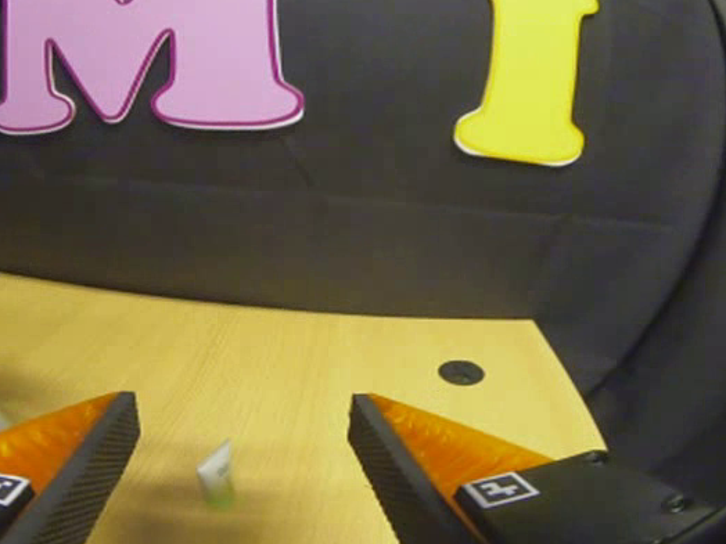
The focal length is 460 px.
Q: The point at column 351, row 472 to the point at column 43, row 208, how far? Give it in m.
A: My estimate is 0.528 metres.
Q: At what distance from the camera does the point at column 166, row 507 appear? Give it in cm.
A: 28.8 centimetres, roughly.
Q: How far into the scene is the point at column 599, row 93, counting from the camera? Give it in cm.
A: Somewhere near 46.4 centimetres.
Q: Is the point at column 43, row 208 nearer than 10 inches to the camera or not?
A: no
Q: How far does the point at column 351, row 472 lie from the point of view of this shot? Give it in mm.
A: About 370 millimetres.
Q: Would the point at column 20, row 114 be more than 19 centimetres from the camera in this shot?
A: yes
